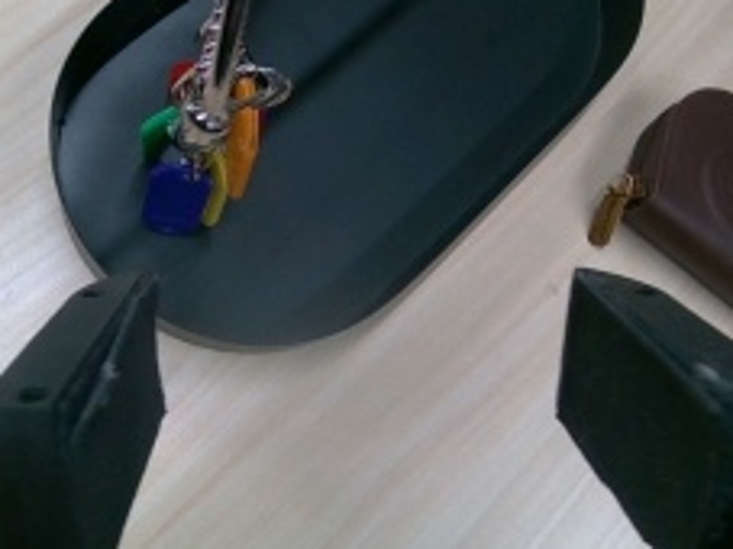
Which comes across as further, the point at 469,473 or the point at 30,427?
the point at 469,473

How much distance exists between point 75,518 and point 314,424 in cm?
20.6

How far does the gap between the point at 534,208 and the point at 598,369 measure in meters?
0.24

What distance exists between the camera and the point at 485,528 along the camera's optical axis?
285 millimetres

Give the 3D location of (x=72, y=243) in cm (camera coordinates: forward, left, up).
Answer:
(25.4, 11.1, 1.2)

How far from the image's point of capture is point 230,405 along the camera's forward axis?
10.30 inches

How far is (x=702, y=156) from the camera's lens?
1.072 ft

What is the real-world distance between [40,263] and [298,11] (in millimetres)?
154

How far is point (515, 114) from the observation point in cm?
33.3

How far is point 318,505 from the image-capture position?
26.5 cm

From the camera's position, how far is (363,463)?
274mm

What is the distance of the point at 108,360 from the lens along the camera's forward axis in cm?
7.9

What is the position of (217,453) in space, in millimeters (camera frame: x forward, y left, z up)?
(256, 56, -67)

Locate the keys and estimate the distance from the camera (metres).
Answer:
(198, 156), 0.228 metres

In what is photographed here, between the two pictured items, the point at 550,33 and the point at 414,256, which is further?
the point at 550,33

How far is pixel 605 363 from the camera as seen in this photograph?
0.09m

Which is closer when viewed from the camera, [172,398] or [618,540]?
[172,398]

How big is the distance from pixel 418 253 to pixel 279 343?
0.08m
